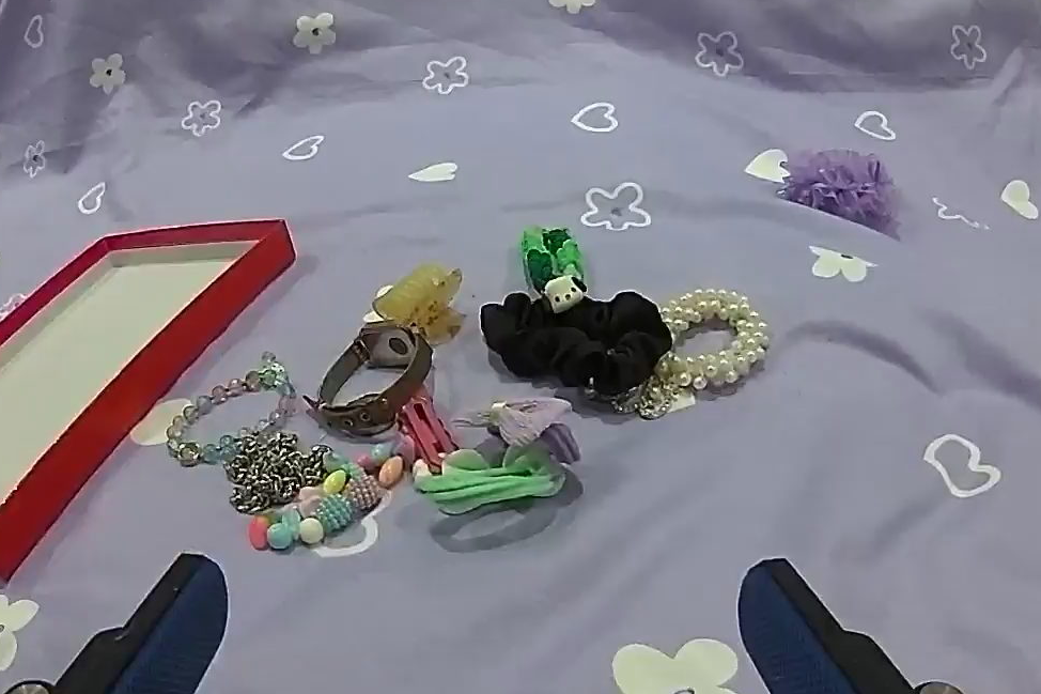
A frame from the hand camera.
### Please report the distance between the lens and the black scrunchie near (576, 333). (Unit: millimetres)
281 millimetres.

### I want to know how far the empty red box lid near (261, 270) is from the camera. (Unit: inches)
15.7 inches.

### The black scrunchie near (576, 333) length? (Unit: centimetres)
8.2 centimetres.

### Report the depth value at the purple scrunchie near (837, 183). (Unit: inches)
13.6 inches.

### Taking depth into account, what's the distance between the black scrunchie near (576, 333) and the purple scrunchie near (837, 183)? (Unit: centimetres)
21.2 centimetres.

